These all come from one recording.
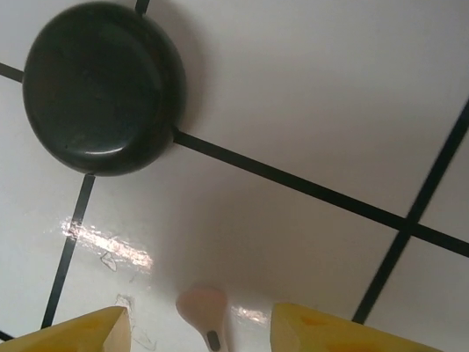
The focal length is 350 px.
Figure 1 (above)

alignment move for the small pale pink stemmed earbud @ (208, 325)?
Roughly 0.1 inches right and 0.6 inches down.
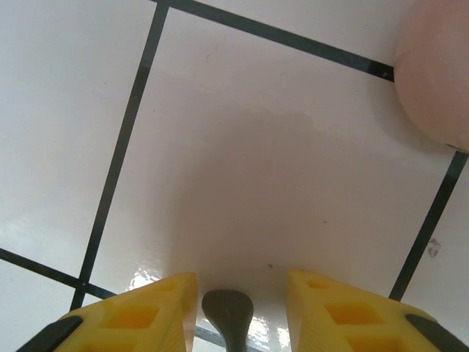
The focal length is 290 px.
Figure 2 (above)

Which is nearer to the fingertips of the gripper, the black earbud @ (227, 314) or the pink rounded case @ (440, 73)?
The closer one is the black earbud.
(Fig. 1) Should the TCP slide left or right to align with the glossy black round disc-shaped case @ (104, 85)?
Left, I think.
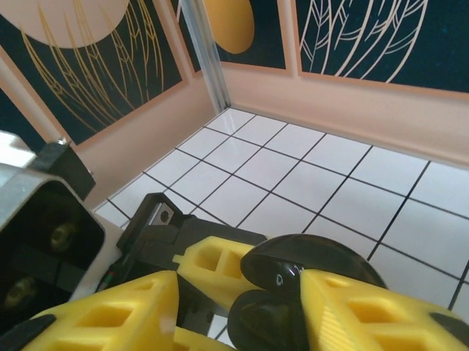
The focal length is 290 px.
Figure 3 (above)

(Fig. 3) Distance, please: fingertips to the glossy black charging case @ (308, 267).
About 0.9 inches.
